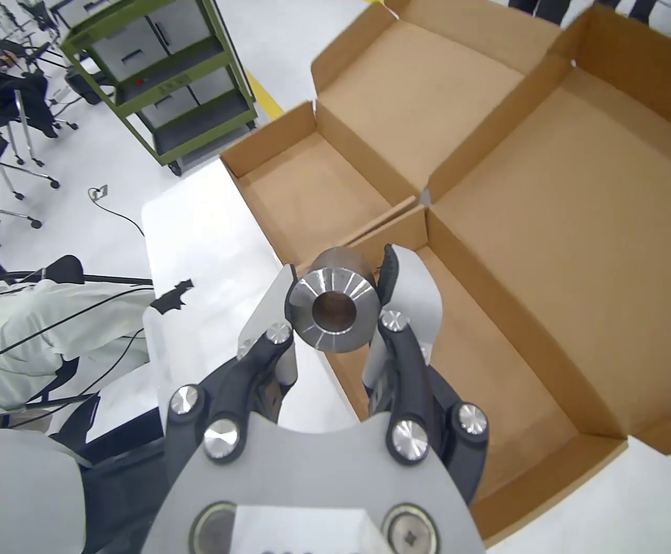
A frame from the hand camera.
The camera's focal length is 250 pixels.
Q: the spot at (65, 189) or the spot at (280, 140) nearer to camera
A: Comparing how far the spot at (65, 189) and the spot at (280, 140) are from the camera, the nearer is the spot at (280, 140).
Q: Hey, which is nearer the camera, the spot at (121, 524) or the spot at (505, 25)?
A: Of the spot at (121, 524) and the spot at (505, 25), the shallower in depth is the spot at (505, 25).
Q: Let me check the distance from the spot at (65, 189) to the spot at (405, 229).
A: Between the spot at (65, 189) and the spot at (405, 229), the distance is 258.1 cm.
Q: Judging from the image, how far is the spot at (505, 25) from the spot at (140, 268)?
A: From the spot at (505, 25) to the spot at (140, 268) it is 159.5 cm.
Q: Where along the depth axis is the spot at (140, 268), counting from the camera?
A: By my estimate, the spot at (140, 268) is 128.4 cm from the camera.
